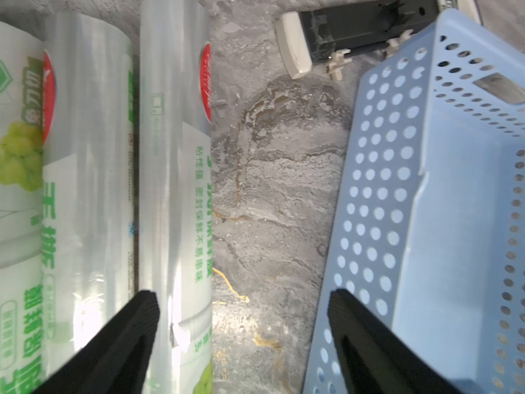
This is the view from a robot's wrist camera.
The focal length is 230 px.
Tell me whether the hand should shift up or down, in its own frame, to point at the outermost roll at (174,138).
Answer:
Up.
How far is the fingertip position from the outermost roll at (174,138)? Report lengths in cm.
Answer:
About 10 centimetres.
